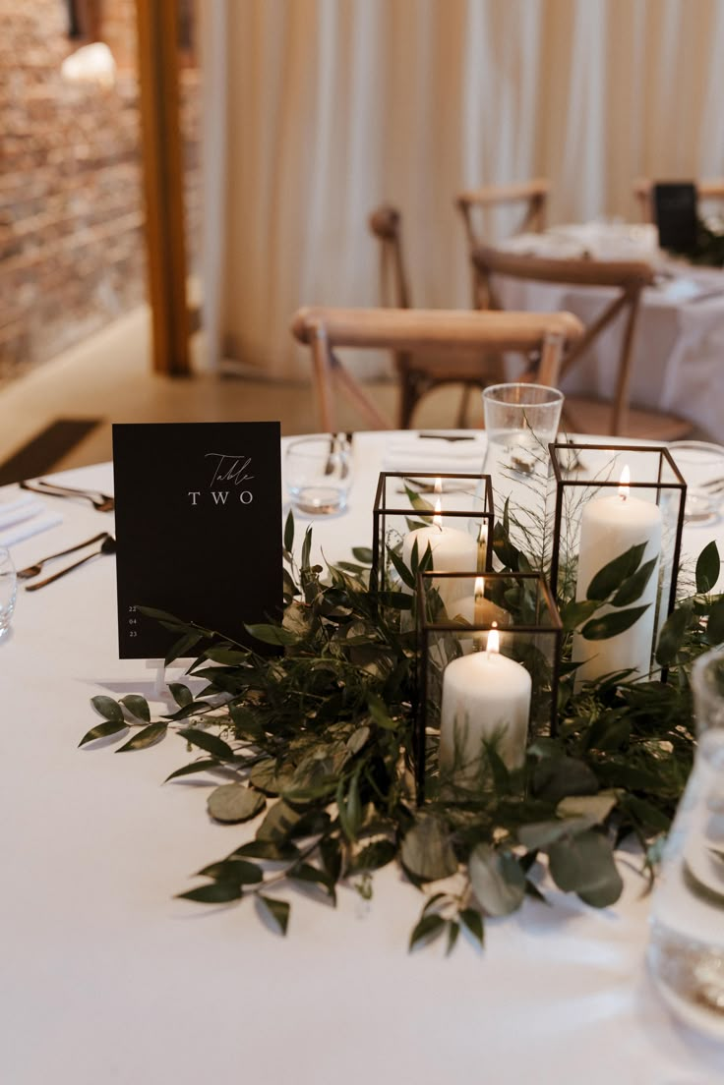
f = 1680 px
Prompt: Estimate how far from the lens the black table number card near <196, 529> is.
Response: 1.51 m

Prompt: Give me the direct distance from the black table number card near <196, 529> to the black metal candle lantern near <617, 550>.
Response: 0.38 m

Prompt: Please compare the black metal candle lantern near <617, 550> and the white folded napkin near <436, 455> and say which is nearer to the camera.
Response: the black metal candle lantern

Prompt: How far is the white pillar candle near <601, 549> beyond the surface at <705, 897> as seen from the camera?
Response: 0.26 m

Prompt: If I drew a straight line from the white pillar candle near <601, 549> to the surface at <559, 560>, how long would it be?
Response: 0.09 m

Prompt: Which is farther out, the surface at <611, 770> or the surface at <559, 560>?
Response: the surface at <559, 560>

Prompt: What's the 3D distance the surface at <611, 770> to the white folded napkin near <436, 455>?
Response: 0.84 m

